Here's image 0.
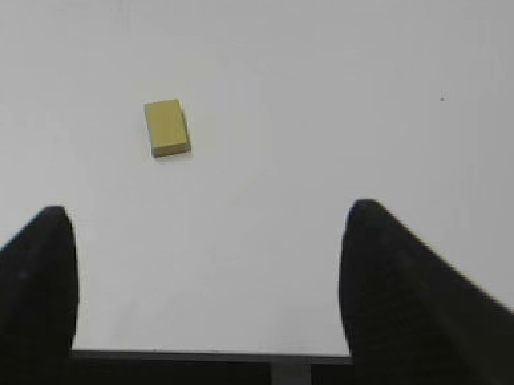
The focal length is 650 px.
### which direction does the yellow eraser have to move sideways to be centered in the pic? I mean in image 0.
right

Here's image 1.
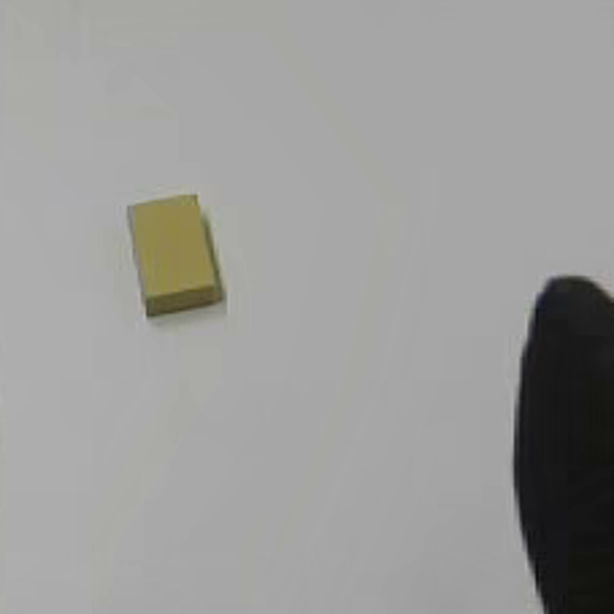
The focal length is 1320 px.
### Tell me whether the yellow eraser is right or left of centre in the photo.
left

